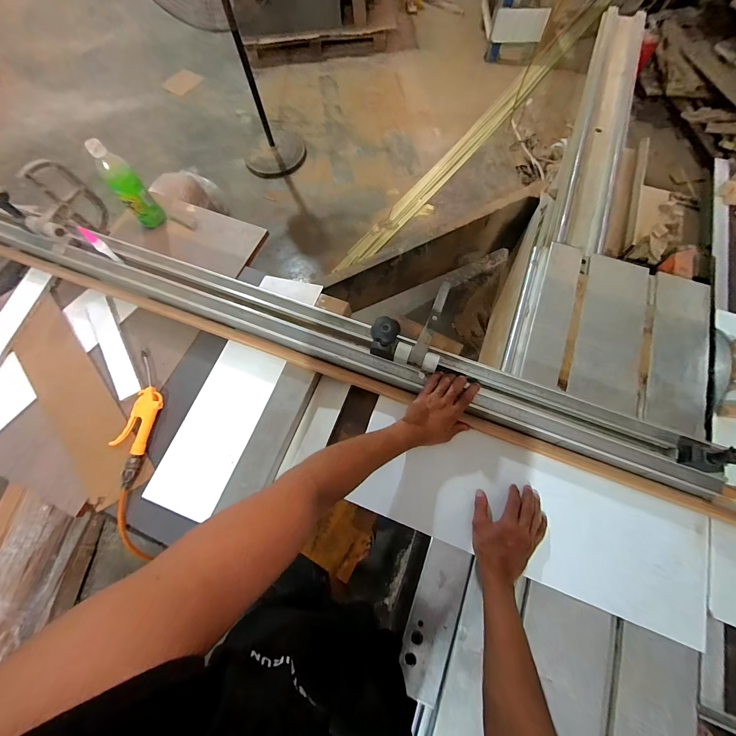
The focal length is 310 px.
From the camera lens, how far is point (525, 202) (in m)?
1.384

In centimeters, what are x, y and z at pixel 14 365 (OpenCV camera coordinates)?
(-80.2, -0.5, 71.4)

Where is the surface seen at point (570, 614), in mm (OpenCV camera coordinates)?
(331, 403, 514)

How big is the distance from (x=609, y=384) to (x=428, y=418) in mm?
387

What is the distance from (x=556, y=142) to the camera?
77.33 inches

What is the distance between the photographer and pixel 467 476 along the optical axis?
58.9cm

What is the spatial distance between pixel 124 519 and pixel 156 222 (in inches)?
28.29

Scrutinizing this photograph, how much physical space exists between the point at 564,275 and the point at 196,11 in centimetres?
179.9

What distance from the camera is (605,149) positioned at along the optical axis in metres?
0.962

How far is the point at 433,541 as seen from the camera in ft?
1.797

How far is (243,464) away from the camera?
23.67 inches

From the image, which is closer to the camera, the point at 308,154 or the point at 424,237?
the point at 424,237

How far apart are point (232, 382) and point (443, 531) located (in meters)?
0.509

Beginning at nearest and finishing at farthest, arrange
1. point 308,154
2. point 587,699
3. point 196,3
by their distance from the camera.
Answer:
1. point 587,699
2. point 196,3
3. point 308,154

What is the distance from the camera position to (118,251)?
682mm

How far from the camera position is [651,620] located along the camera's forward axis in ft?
1.669

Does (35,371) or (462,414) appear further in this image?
(35,371)

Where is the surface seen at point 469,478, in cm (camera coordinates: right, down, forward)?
(19.0, 20.7, 58.7)

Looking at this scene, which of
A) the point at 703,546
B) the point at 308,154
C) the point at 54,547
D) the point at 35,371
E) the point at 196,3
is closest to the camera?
the point at 703,546

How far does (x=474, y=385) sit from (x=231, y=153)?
2394 mm

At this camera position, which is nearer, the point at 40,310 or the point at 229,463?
the point at 229,463

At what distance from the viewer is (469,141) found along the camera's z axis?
2.005 m

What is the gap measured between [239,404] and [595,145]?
50.14 inches
